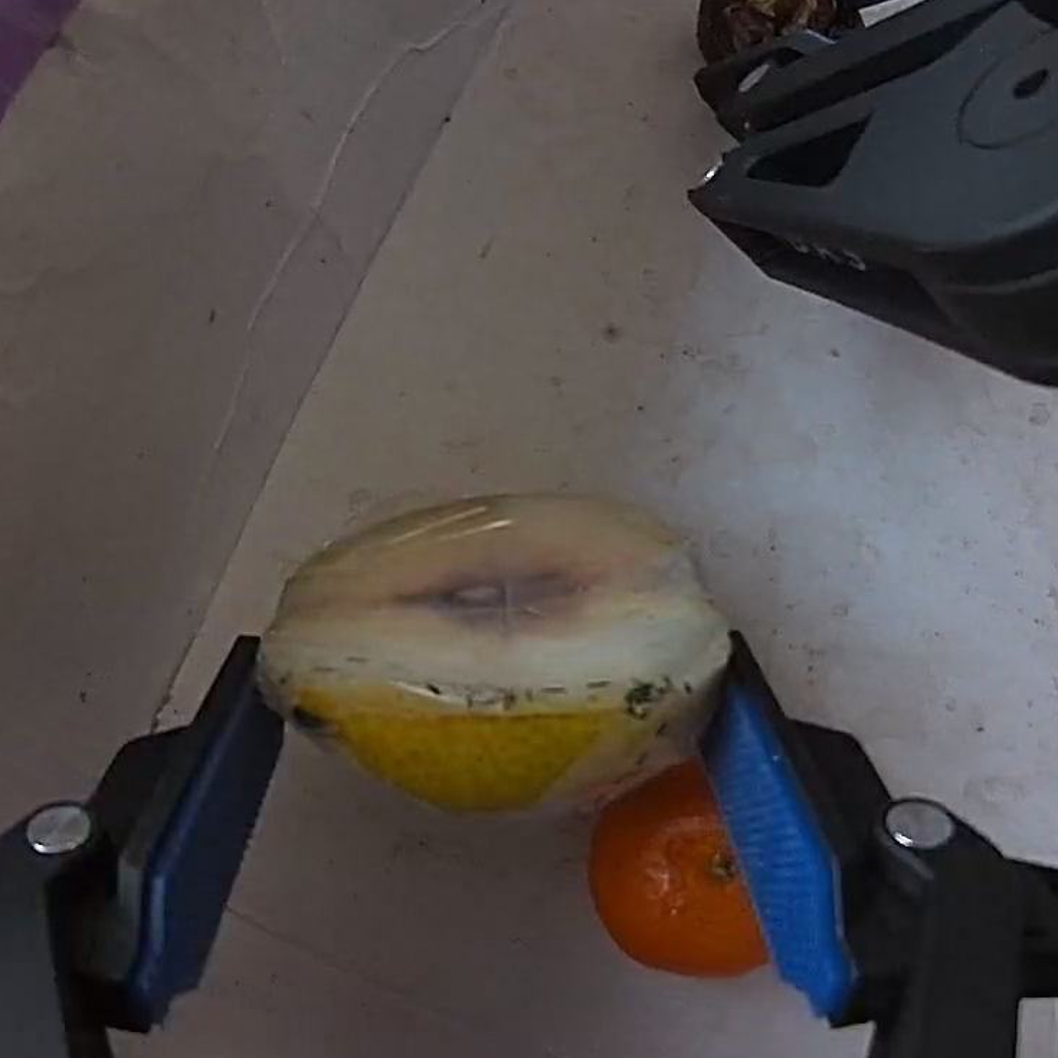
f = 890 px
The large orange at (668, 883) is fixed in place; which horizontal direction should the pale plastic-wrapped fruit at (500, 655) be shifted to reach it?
right
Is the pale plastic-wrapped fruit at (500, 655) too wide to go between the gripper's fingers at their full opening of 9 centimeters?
no
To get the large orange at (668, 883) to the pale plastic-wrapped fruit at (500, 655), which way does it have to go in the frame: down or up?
up
